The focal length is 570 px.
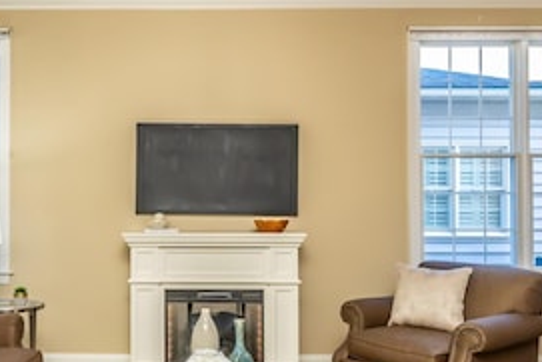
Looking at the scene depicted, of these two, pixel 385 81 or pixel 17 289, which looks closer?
pixel 17 289

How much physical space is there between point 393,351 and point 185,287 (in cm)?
148

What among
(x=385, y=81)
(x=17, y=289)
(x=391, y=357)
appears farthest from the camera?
(x=385, y=81)

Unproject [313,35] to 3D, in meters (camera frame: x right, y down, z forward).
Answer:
(0.28, -1.08, 4.51)

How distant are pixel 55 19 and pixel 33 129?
84 centimetres

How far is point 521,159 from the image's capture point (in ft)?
15.4

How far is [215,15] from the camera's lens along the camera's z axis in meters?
4.41

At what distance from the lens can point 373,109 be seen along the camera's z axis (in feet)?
14.9

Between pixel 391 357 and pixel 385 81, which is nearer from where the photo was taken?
pixel 391 357

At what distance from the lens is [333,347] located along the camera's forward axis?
4315 mm

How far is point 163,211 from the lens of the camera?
4205 mm

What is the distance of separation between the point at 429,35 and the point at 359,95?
680 millimetres

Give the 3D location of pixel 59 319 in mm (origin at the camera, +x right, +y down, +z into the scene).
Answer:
(-1607, 1043, 4067)

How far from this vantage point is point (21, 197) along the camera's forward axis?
162 inches

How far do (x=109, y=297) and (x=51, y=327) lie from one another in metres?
0.50

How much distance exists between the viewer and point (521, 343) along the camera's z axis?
3344 millimetres

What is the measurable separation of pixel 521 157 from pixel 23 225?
3811 mm

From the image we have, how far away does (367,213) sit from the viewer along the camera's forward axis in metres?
4.45

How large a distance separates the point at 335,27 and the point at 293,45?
0.34m

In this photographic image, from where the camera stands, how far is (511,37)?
15.5 feet

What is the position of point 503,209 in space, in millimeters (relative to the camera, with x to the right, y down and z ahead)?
(1737, 238, 4679)

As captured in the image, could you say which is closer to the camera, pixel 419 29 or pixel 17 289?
pixel 17 289

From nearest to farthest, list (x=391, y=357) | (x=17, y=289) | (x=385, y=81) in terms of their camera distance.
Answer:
(x=391, y=357) → (x=17, y=289) → (x=385, y=81)
